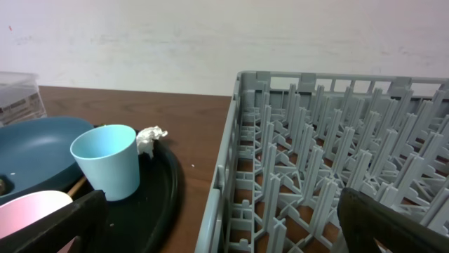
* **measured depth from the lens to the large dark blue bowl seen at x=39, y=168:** 36.4 centimetres.
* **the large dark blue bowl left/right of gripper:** Left.
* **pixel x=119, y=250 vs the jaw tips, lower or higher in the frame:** Lower.
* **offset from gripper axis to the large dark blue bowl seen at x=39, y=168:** 29.7 centimetres left, then 14.3 centimetres down.
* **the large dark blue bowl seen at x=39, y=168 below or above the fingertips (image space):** Above.
